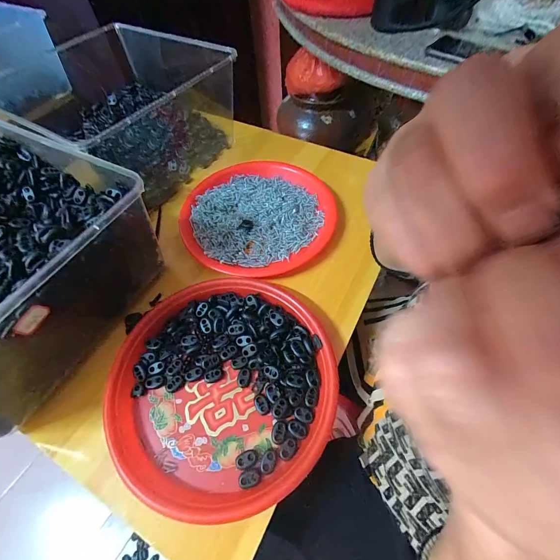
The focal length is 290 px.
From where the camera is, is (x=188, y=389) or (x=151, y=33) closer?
(x=188, y=389)

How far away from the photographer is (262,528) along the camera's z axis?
261 millimetres

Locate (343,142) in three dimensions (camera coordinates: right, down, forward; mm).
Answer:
(271, -587, 1219)

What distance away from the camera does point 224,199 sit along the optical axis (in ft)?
1.500

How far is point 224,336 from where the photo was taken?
0.336 m

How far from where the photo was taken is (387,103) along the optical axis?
1190 millimetres

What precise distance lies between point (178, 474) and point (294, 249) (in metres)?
0.296

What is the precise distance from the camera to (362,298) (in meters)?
0.378

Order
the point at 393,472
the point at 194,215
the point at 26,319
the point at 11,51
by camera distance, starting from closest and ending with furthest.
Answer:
the point at 26,319
the point at 393,472
the point at 194,215
the point at 11,51

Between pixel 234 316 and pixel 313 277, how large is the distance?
122 millimetres

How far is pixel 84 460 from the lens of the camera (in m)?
0.284

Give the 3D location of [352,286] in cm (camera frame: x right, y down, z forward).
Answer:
(9.8, 0.8, 38.6)

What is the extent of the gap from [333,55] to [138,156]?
503mm

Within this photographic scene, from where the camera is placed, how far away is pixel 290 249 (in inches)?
16.27

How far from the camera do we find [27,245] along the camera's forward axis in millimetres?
278

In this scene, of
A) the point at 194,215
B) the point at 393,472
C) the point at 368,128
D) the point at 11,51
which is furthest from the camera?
the point at 368,128

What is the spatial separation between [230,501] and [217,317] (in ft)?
0.598

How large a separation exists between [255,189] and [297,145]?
19.8 cm

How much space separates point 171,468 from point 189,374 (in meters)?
0.090

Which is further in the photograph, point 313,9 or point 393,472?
point 313,9

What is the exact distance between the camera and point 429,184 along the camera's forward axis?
0.255 feet

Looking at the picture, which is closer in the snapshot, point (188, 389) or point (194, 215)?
point (188, 389)

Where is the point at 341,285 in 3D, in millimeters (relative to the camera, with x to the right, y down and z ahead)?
(83, 8, 387)
